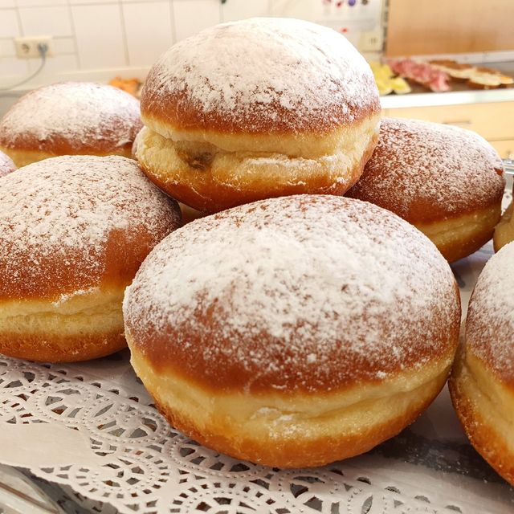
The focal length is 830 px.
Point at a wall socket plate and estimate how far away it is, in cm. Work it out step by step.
Location: (32, 46)
Edges: (15, 47), (53, 45)
Apparent size = sqrt((53 - 15)^2 + (47 - 45)^2) = 38 px
Actual size ≈ 14.0 cm
Distance from the camera = focal length * actual size / apparent size = 830 * 14.0 / 38 = 305.8 cm
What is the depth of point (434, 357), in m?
1.262
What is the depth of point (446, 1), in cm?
333.1
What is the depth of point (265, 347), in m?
1.220
